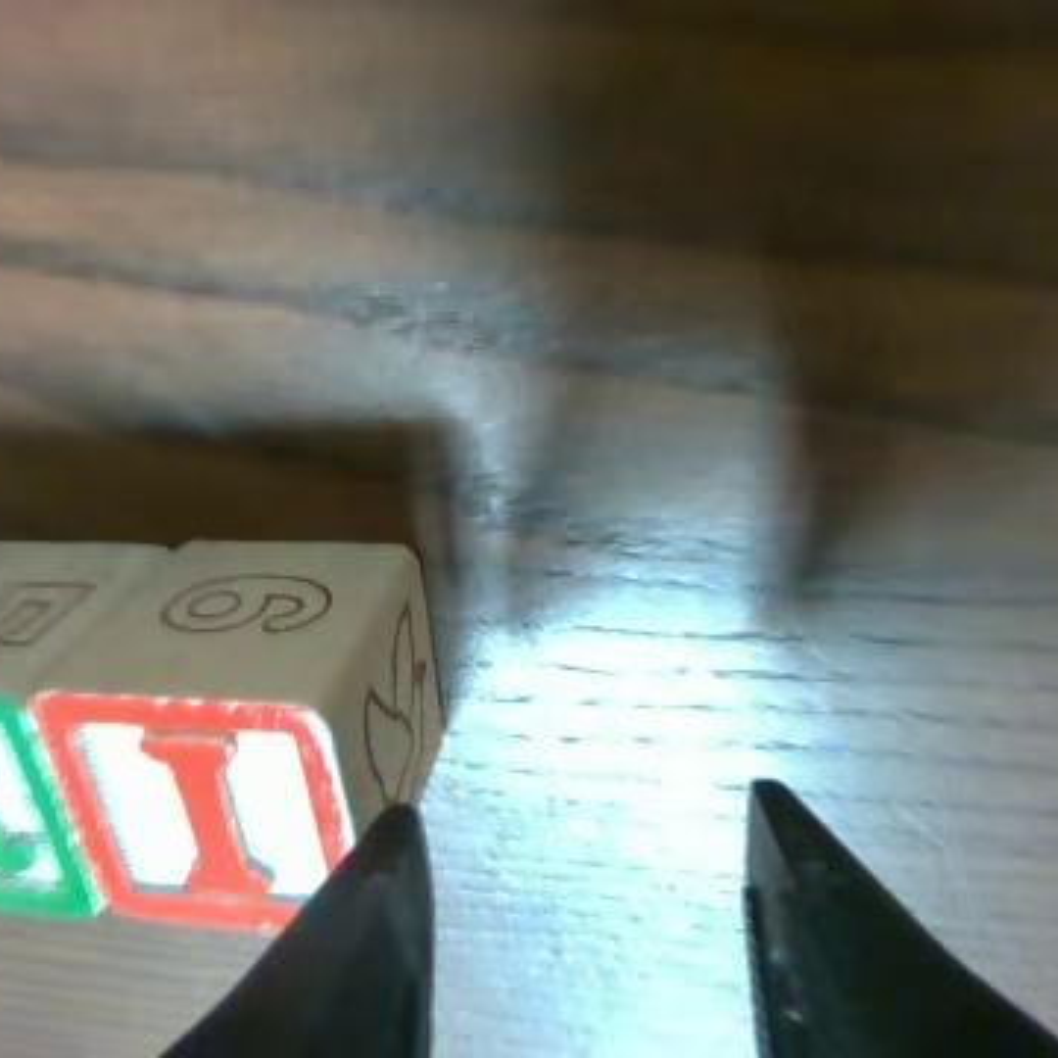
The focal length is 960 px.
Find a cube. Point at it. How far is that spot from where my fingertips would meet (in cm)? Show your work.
Where the fingertips would meet: at (556, 874), depth ≈ 9.5 cm
Cube: at (236, 709), depth ≈ 8.7 cm
Ahead = object depth - fingertip depth = 8.7 - 9.5 = -0.8 cm
Right of the fingertips ≈ -2.9 cm
Down from the fingertips ≈ -1.8 cm
Distance = √(ahead² + right² + down²) = √((-0.8)² + (-2.9)² + (-1.8)²) = 3.5 cm
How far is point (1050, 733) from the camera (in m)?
0.109
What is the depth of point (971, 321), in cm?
9.0
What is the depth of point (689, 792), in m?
0.121
